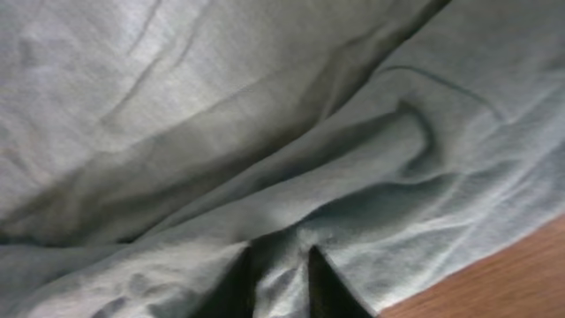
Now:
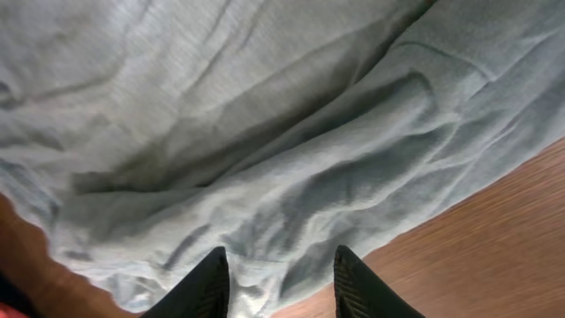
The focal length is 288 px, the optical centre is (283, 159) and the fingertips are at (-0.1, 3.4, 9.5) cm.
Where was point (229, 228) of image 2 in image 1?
[159, 298]
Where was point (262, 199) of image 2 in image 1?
[199, 264]
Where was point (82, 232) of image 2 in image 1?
out of view
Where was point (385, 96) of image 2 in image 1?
[367, 136]
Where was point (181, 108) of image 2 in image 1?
[97, 138]
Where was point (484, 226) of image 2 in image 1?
[483, 298]
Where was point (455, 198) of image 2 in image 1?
[452, 266]
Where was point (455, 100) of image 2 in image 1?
[460, 146]
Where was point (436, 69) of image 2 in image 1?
[437, 103]
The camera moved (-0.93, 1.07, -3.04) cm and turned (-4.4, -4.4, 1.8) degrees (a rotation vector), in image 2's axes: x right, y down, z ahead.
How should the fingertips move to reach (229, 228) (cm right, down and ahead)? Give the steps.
Match in image 1: (159, 298)
Lens distortion: small
Corrected for the turn = (159, 298) rotated by (4.4, 4.4, -1.8) degrees = (192, 271)
Parallax in y = 271 - 228 = 43 px
Pixels from centre = 271 - 159 = 112 px
Depth = (focal length * move down - pixels from centre * move ahead) / parallax = (288 * 1.07 - 112 * (-3.04)) / 43 = (308.16 - (-340.48)) / 43 = 648.64 / 43 = 15.1 cm
Right of the camera = (x - centre x) * depth / focal length = (229 - 283) * 15.1 / 288 = -2.8 cm
Down from the camera = (y - centre y) * depth / focal length = (228 - 159) * 15.1 / 288 = 3.6 cm
From the fingertips = (right, down, depth) - fingertips = (-2.8, 3.6, 15.1) - (-0.1, 3.4, 9.5) = (-2.7, 0.2, 5.6) cm
Between the fingers? no
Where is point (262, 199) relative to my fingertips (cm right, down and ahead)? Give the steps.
Match in image 1: (199, 264)
Lens distortion: small
Corrected for the turn = (199, 264) rotated by (4.4, 4.4, -1.8) degrees = (227, 240)
Parallax in y = 240 - 199 = 41 px
Pixels from centre = 240 - 159 = 81 px
Depth = (focal length * move down - pixels from centre * move ahead) / parallax = (288 * 1.07 - 81 * (-3.04)) / 41 = (308.16 - (-246.24)) / 41 = 554.4 / 41 = 13.5 cm
Right of the camera = (x - centre x) * depth / focal length = (262 - 283) * 13.5 / 288 = -1.0 cm
Down from the camera = (y - centre y) * depth / focal length = (199 - 159) * 13.5 / 288 = 1.9 cm
From the fingertips = (right, down, depth) - fingertips = (-1.0, 1.9, 13.5) - (-0.1, 3.4, 9.5) = (-0.9, -1.5, 4.0) cm
Between the fingers? no
